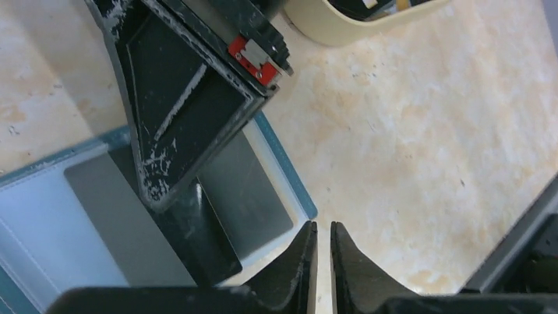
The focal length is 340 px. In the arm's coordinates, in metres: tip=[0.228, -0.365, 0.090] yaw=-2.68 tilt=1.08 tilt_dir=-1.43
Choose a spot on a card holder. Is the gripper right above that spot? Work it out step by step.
Card holder: pixel (42, 234)
Where the gripper would land: (270, 229)
Offset right in the image ≈ -0.107 m
Offset up in the image ≈ -0.002 m
Image right, in the arm's axes = (cos(yaw), sin(yaw)) = (cos(-2.68), sin(-2.68)) = (-0.895, -0.445)
Image up, in the arm's axes = (-sin(yaw), cos(yaw)) = (0.445, -0.895)
Move = offset right × image right + offset up × image up = -0.107 × (-0.895, -0.445) + (-0.002) × (0.445, -0.895) = (0.095, 0.049) m
Target = tip + move = (0.228, -0.365) + (0.095, 0.049) = (0.323, -0.316) m
Length of the move = √(0.095² + 0.049²) = 0.107 m
Lined up (within 0.02 m)? 0.107 ≥ 0.02, so no
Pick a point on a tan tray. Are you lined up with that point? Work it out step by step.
Tan tray: pixel (338, 23)
Where the gripper would land: (270, 229)
Offset right in the image ≈ 0.033 m
Offset up in the image ≈ 0.131 m
Image right, in the arm's axes = (cos(yaw), sin(yaw)) = (cos(-2.68), sin(-2.68)) = (-0.895, -0.445)
Image up, in the arm's axes = (-sin(yaw), cos(yaw)) = (0.445, -0.895)
Move = offset right × image right + offset up × image up = 0.033 × (-0.895, -0.445) + 0.131 × (0.445, -0.895) = (0.029, -0.132) m
Target = tip + move = (0.228, -0.365) + (0.029, -0.132) = (0.257, -0.497) m
Length of the move = √(0.029² + (-0.132)²) = 0.135 m
Lined up (within 0.02 m)? 0.135 ≥ 0.02, so no
